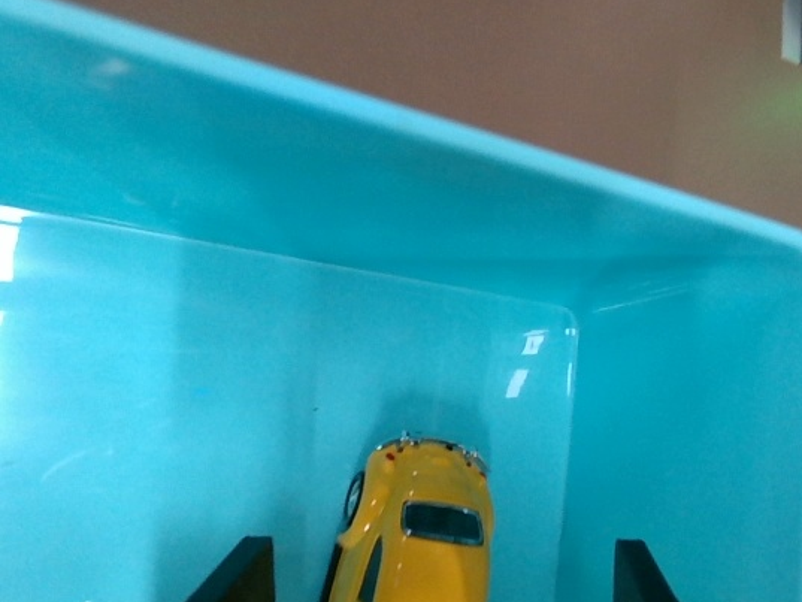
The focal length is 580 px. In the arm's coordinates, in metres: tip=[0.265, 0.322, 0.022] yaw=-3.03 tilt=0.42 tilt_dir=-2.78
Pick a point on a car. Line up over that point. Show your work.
Car: at (418, 566)
Spot straight below the gripper: (446, 551)
Gap right in the image: about -0.010 m
Gap up in the image: about -0.001 m
Image right, in the arm's axes = (cos(yaw), sin(yaw)) = (cos(-3.03), sin(-3.03)) = (-0.994, -0.111)
Image up, in the arm's axes = (-sin(yaw), cos(yaw)) = (0.111, -0.994)
Move = gap right * image right + gap up * image up = -0.010 * (-0.994, -0.111) + (-0.001) * (0.111, -0.994) = (0.010, 0.002) m
New position = tip + move = (0.265, 0.322) + (0.010, 0.002) = (0.275, 0.324) m
Length of the move = sqrt(0.010^2 + 0.002^2) = 0.010 m
Lined up before the move (within 0.02 m)? 0.010 < 0.02, so yes
